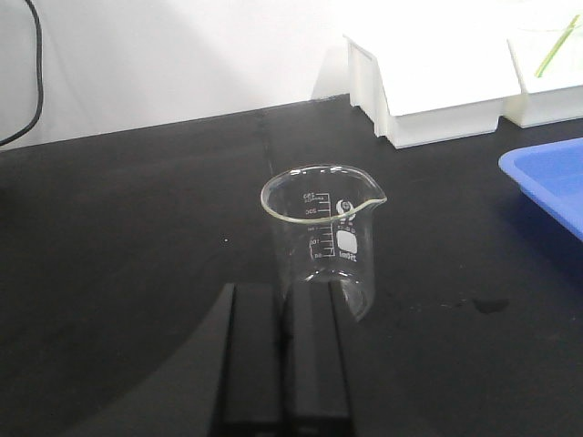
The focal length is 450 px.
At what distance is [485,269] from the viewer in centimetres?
35.5

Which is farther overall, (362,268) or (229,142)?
(229,142)

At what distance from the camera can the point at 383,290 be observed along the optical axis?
13.72 inches

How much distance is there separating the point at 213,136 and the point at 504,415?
54.1 cm

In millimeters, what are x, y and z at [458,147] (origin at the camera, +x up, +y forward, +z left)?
(67, 547, -212)

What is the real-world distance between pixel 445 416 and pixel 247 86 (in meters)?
0.616

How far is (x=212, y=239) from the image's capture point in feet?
1.444

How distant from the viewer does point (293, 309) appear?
0.096 meters

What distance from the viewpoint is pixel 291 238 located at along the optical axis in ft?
0.955

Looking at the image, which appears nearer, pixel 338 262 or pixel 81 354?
pixel 338 262

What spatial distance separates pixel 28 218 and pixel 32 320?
0.662ft

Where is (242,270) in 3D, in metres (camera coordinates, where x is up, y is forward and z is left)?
(-0.061, 0.392, 0.036)

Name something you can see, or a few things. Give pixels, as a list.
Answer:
- beaker (324, 238)

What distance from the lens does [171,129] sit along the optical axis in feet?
2.422

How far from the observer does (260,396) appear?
76 millimetres

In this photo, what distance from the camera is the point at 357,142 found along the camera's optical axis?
0.596 metres

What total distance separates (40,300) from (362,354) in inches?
15.29

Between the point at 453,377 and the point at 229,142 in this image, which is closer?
the point at 453,377
